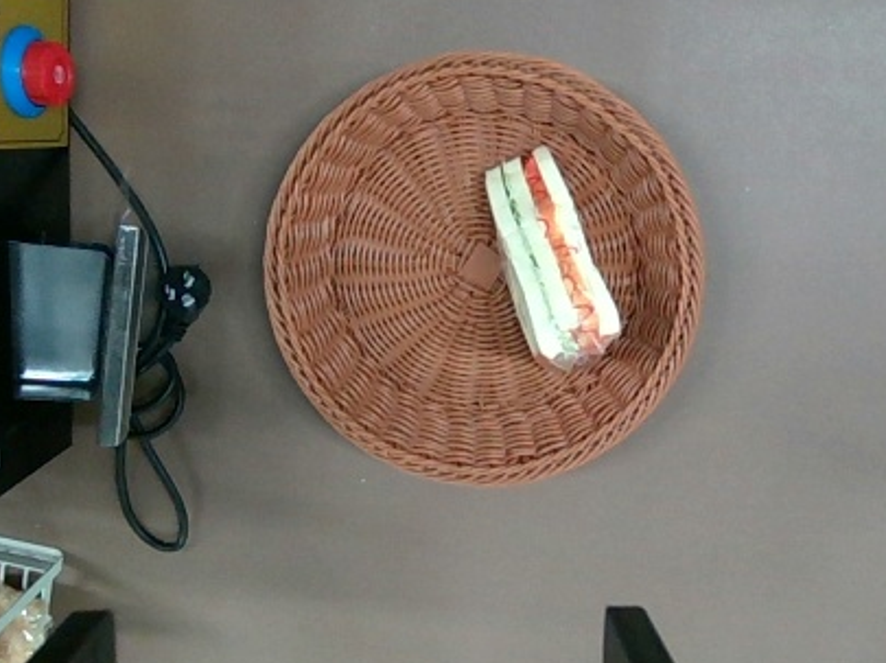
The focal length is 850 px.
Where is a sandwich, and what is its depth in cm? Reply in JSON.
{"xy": [563, 300], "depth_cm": 49.7}
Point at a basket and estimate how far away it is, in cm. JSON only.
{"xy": [397, 333], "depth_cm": 61.1}
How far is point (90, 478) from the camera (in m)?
0.657
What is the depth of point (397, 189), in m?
0.592
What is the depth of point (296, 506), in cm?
65.4
